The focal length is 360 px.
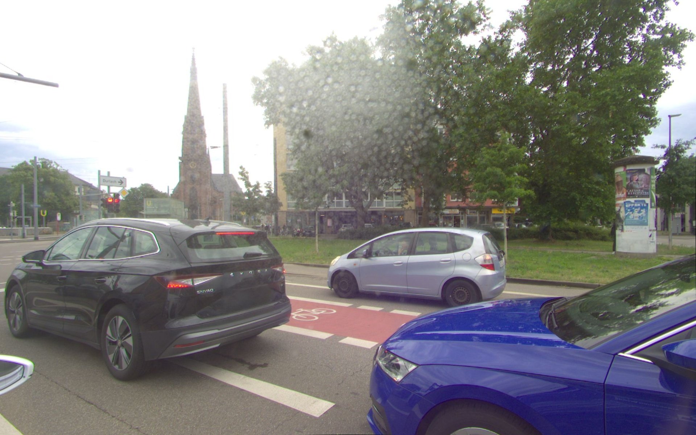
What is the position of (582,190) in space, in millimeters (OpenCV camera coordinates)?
(15815, -2173, 24054)

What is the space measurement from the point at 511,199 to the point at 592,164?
16.0 metres

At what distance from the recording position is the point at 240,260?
3745 mm

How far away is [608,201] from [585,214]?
138 centimetres

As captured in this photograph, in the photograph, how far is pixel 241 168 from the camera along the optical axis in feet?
93.3

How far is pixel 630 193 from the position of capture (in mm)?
15008

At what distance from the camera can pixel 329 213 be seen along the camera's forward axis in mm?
51118

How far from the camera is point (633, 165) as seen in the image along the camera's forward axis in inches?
587

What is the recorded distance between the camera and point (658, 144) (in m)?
19.9

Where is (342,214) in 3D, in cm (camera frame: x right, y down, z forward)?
(-80, -133, 5117)

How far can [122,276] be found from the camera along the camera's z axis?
363 cm

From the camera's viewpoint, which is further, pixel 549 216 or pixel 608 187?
pixel 549 216

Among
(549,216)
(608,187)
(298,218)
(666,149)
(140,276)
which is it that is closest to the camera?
(140,276)

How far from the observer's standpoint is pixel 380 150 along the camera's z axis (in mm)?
27784

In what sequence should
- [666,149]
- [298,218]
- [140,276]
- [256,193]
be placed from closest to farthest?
1. [140,276]
2. [666,149]
3. [256,193]
4. [298,218]

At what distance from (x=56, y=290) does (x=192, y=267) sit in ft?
7.35

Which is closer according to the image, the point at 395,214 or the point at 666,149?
the point at 666,149

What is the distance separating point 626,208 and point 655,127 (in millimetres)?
12757

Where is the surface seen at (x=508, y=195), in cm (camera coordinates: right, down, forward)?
(596, -100, 1324)

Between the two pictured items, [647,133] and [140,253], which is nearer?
[140,253]

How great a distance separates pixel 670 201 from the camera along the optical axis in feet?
64.1

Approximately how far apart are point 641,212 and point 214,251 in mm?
17521

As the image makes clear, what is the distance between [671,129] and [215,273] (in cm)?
3167
